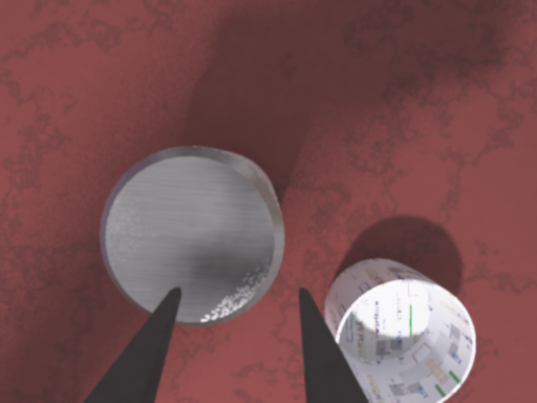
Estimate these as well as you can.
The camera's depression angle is 84 deg.
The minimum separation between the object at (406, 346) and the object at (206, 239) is 2.1 inches.
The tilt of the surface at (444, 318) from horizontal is 87 deg.
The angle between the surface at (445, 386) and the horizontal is 90 deg.
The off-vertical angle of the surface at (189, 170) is 90 deg.
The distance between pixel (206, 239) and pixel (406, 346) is 7.5 inches.
